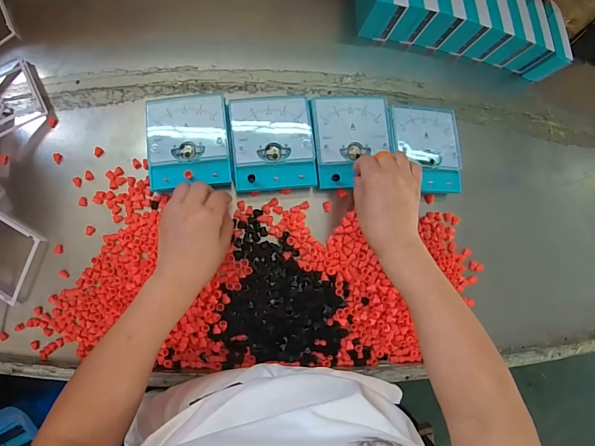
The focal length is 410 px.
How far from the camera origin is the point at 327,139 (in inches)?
19.27

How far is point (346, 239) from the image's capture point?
51.3cm

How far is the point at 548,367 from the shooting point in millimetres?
1353

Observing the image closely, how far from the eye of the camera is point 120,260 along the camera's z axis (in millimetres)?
465

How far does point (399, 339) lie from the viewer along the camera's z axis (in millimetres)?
512

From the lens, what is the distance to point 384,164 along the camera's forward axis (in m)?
0.439

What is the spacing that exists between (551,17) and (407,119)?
1.168ft

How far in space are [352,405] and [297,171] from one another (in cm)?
28.3

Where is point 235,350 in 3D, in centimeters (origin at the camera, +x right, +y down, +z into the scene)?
(-7.5, 15.8, 48.1)

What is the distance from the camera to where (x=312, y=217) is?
51.5cm

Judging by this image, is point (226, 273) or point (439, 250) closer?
point (226, 273)

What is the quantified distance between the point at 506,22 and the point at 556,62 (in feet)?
0.423

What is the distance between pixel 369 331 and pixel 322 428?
0.250 meters

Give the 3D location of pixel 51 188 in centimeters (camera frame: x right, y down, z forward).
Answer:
(-32.4, -5.3, 46.7)

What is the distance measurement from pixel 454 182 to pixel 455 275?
0.416 ft

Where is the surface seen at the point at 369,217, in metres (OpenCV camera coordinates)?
(0.076, -0.007, 0.424)

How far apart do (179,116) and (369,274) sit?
1.011 ft

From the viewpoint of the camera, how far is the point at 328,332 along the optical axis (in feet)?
1.633

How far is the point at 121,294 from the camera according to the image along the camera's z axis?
18.05 inches
